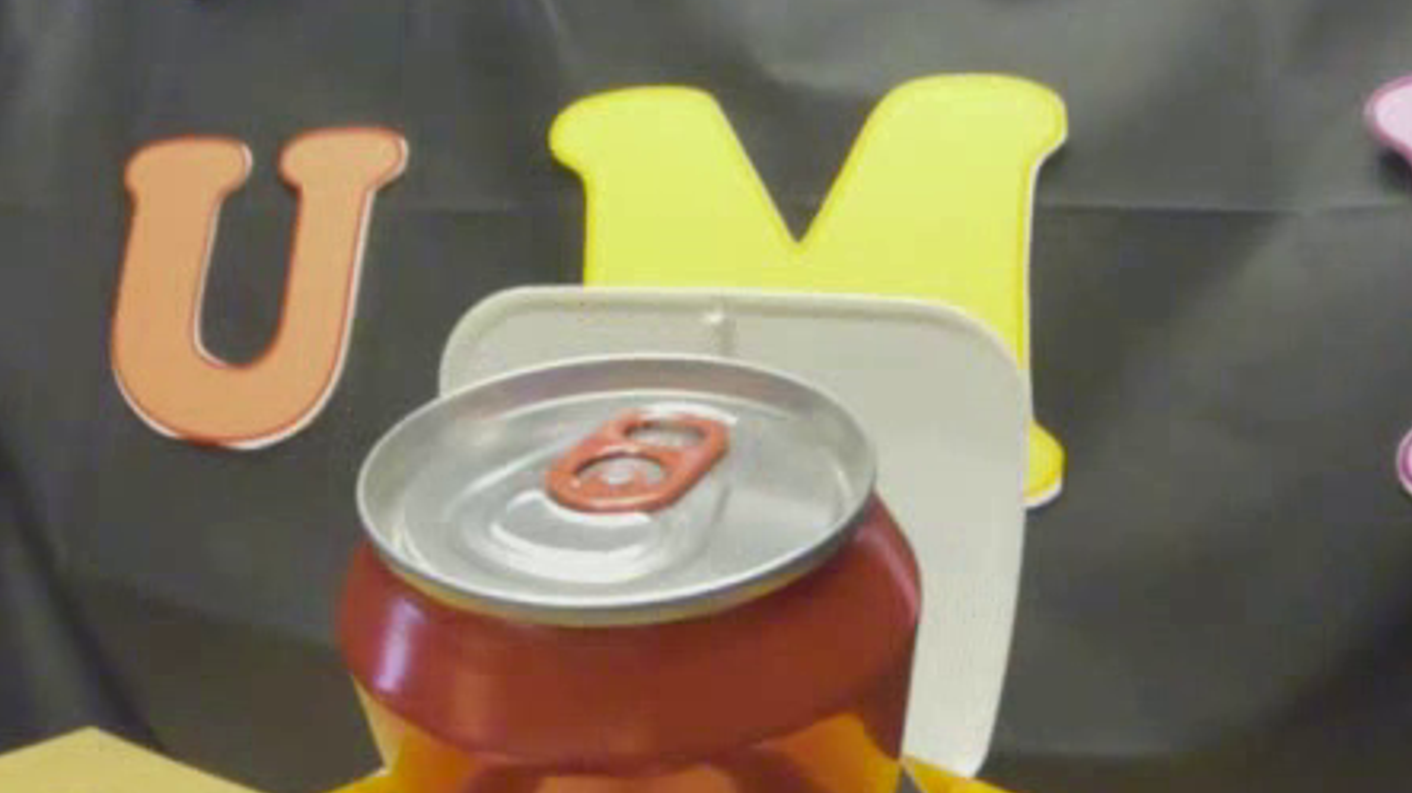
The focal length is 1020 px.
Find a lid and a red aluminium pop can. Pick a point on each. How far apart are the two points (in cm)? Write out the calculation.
Lid: pixel (610, 488), depth ≈ 10.2 cm
Red aluminium pop can: pixel (623, 622), depth ≈ 8.6 cm
Offset in the image plane ≈ 1.1 cm
Depth offset = 10.2 − 8.6 = 1.6 cm
Straight-line distance = √(offset in the image plane² + depth offset²) = √(1.1² + 1.6²) = 1.9 cm
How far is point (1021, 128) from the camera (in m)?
0.593
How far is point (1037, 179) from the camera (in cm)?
58.7
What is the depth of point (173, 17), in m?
0.878
